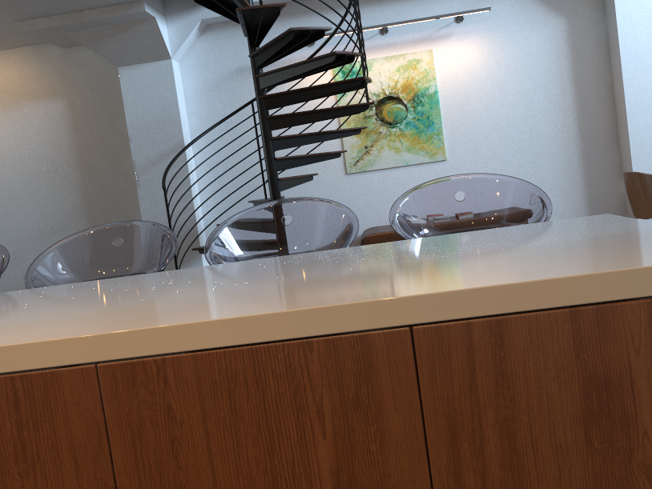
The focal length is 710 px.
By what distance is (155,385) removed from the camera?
1.26 metres

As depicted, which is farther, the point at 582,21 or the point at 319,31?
the point at 582,21

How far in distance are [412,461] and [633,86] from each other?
6.99 m

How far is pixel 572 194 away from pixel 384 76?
2.39 meters

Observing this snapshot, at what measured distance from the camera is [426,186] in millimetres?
2570

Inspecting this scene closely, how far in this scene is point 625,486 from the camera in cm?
122

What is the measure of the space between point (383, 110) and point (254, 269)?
609 centimetres

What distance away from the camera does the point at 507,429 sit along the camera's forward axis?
4.01ft

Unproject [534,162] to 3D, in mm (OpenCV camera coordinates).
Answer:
(2250, -883, 7691)

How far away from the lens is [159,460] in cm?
127

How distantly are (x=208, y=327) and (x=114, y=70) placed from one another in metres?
7.30

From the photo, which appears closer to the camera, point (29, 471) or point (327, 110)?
point (29, 471)

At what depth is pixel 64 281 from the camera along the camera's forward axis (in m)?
2.55

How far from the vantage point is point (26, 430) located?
4.21 ft

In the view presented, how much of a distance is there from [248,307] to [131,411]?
0.91ft

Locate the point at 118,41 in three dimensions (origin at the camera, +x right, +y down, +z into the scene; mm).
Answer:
(-2157, -2120, 7318)

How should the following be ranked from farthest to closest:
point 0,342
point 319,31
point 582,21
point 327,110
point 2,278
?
point 2,278
point 582,21
point 327,110
point 319,31
point 0,342

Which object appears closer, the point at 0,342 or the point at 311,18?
the point at 0,342

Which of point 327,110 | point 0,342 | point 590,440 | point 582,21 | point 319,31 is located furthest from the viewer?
point 582,21

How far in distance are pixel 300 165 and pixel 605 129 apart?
3.39 metres

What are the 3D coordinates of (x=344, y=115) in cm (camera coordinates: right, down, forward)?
(17, -118, 649)

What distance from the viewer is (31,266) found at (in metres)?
2.48

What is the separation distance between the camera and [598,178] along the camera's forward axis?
7.66m
